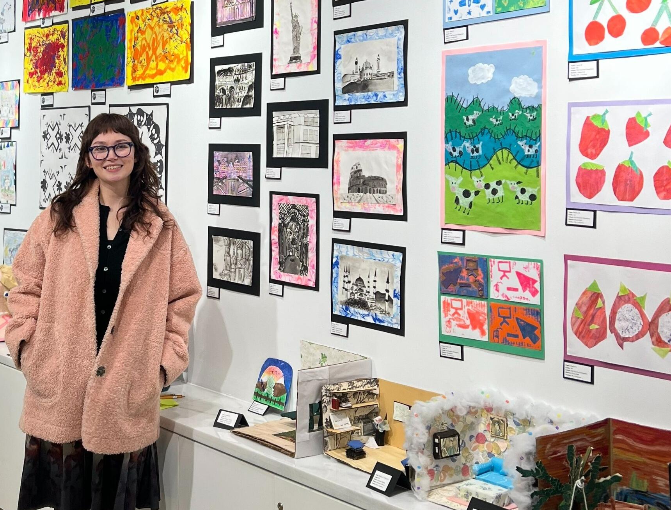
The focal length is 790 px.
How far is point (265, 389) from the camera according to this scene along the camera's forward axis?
3.02 metres

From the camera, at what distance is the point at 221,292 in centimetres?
323

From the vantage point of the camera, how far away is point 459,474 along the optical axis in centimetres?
225

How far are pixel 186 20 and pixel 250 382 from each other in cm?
151

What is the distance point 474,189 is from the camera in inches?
90.1

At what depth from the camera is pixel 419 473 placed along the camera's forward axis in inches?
84.6

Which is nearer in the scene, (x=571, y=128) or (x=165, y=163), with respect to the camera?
(x=571, y=128)

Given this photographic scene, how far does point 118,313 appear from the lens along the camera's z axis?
8.63ft

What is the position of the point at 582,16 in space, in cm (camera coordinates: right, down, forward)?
(63, -62, 204)

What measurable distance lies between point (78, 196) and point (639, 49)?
73.0 inches

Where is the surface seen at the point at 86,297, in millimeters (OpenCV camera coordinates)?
(-833, 144, 2636)

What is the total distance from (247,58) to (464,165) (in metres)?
1.13

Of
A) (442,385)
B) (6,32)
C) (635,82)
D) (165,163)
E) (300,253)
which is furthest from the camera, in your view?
(6,32)

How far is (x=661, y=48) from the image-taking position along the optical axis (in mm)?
1901

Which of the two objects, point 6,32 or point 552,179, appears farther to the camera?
point 6,32

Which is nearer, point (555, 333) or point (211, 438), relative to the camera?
point (555, 333)

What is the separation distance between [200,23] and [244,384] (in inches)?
58.5

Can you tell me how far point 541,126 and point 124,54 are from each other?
2183 mm

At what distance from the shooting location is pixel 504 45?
86.7 inches

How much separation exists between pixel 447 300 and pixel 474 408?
1.07 feet

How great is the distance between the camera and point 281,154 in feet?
9.53

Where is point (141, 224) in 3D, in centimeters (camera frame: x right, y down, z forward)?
(-66, -11, 269)

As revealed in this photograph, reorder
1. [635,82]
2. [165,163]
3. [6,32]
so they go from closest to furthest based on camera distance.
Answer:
[635,82] → [165,163] → [6,32]
